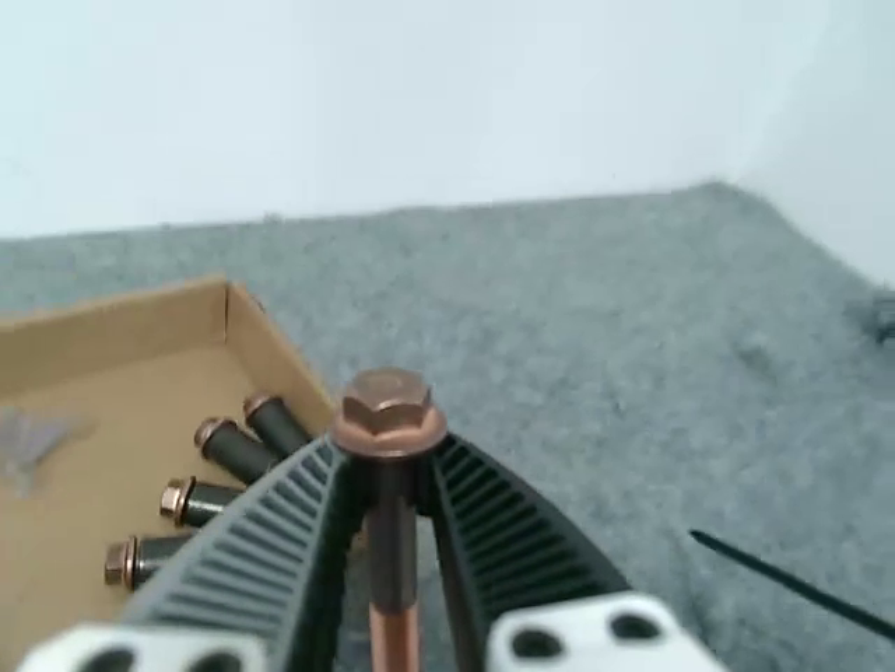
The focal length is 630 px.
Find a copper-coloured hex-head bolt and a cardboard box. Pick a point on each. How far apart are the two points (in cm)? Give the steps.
Copper-coloured hex-head bolt: at (389, 419), depth ≈ 11.4 cm
Cardboard box: at (141, 364), depth ≈ 34.8 cm
Gap across the image ≈ 15.7 cm
Depth gap = 34.8 - 11.4 = 23.4 cm
Total distance = sqrt(gap across the image^2 + depth gap^2) = sqrt(15.7^2 + 23.4^2) = 28.2 cm
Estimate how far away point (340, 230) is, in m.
0.487
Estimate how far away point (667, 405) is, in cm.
40.8
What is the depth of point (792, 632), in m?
0.304
